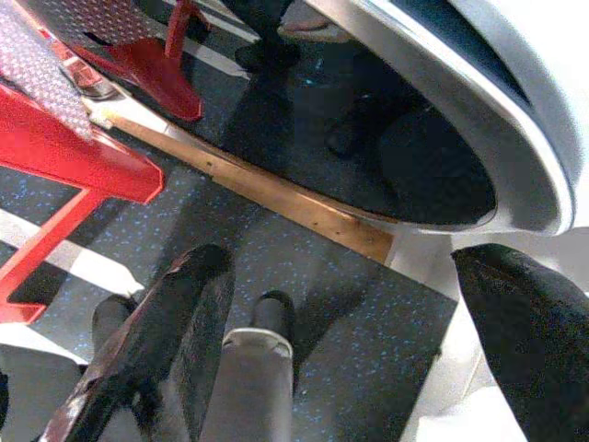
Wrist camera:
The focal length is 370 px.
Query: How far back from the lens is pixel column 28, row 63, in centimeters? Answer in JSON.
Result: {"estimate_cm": 33.2}
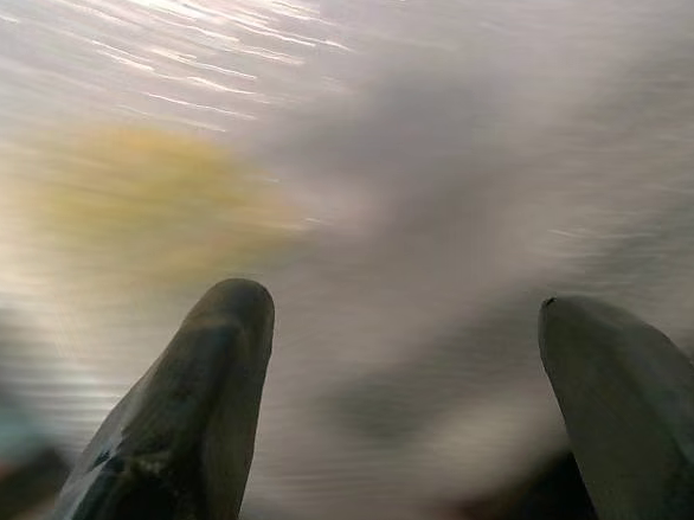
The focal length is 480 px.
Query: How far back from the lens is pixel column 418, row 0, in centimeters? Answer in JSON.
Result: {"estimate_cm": 14.0}
